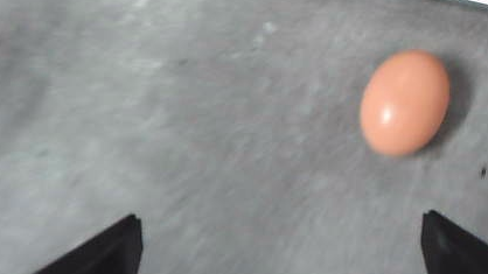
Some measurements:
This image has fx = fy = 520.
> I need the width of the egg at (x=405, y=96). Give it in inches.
1.7 inches
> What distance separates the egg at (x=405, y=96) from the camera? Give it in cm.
26.6 centimeters
